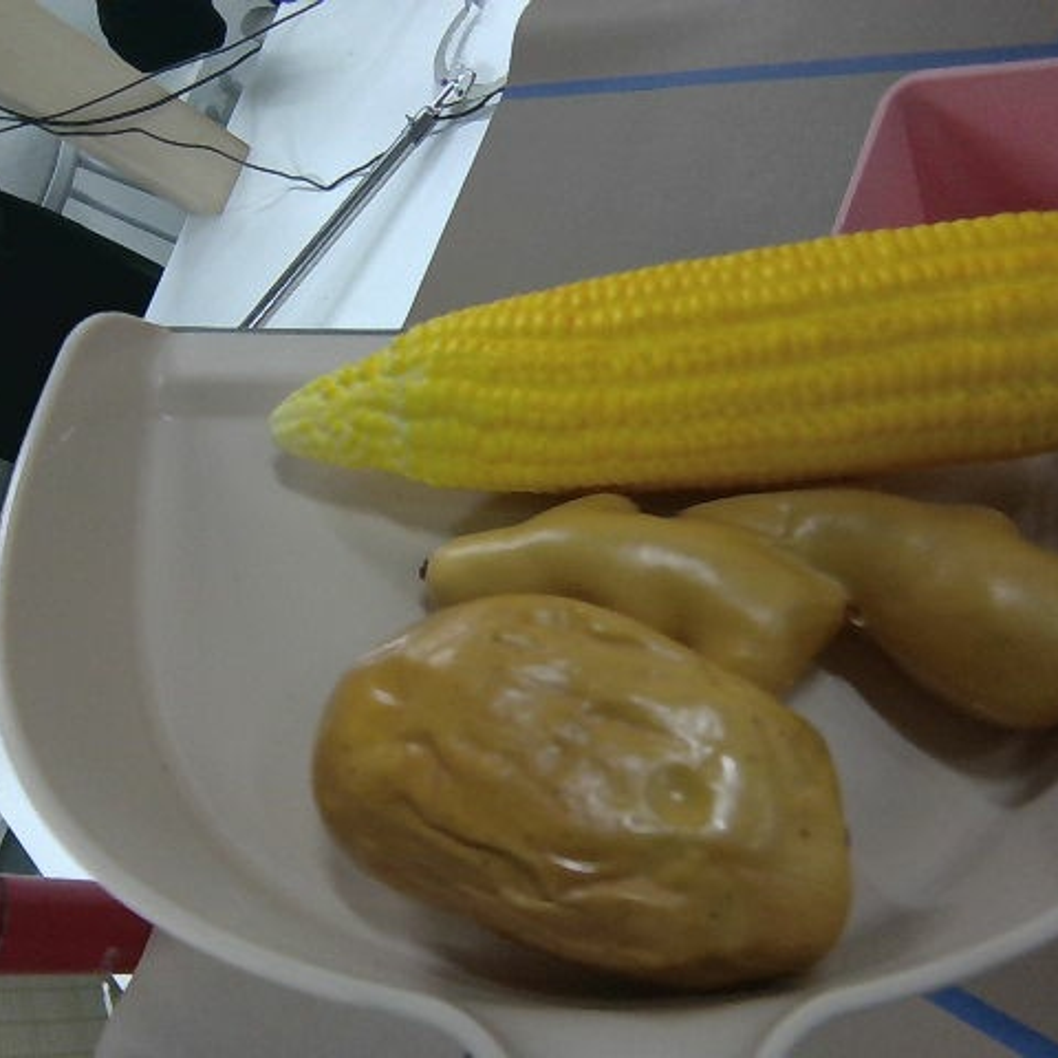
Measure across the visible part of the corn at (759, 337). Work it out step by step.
True span ≈ 4.3 cm
Edge pixels: (748, 252), (779, 484)
Span in the image = √((779 - 748)² + (484 - 252)²) = 234 px
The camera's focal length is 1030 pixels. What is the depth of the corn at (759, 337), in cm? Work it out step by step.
Depth = focal length × true span / span in the image = 1030 × 4.3 / 234 = 18.9 cm
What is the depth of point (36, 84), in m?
1.071
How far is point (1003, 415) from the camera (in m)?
0.177
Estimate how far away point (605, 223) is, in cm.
62.8
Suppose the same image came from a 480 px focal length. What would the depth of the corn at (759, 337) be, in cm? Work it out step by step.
Depth = focal length × true span / span in the image = 480 × 4.3 / 234 = 8.8 cm
